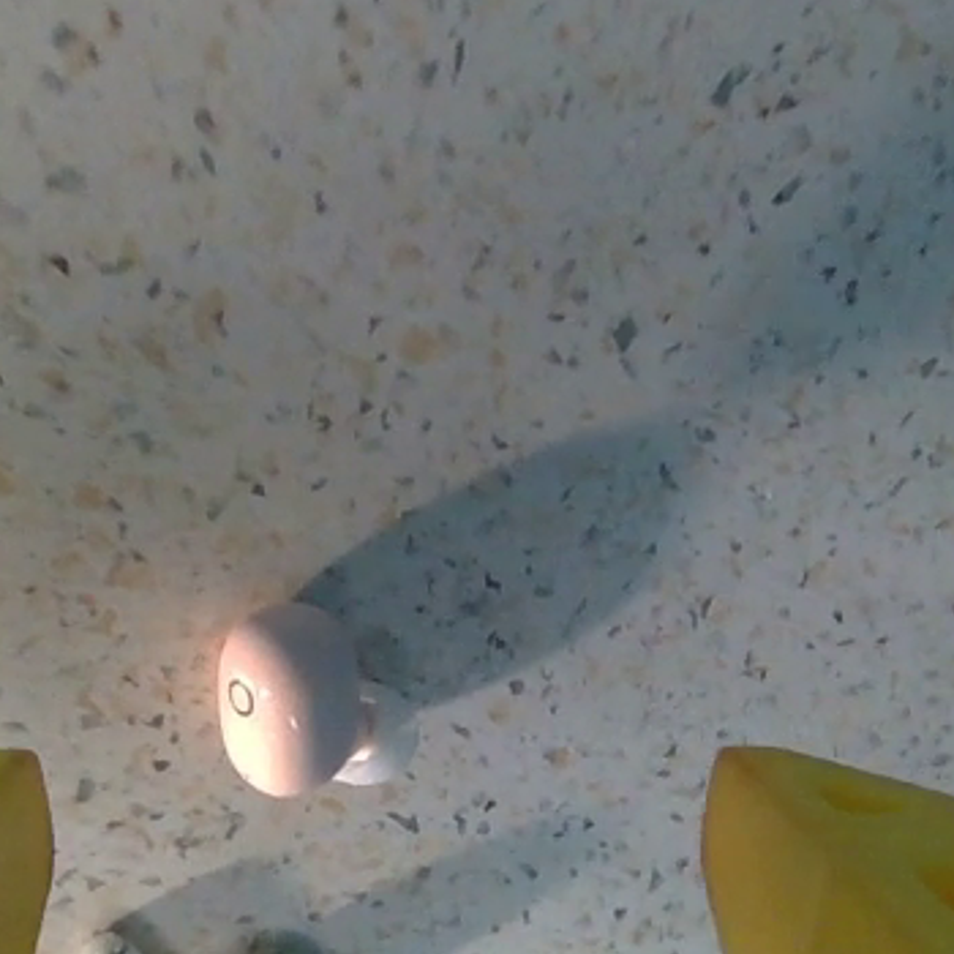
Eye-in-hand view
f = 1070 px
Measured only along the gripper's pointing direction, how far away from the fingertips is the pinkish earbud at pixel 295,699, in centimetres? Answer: 1.8
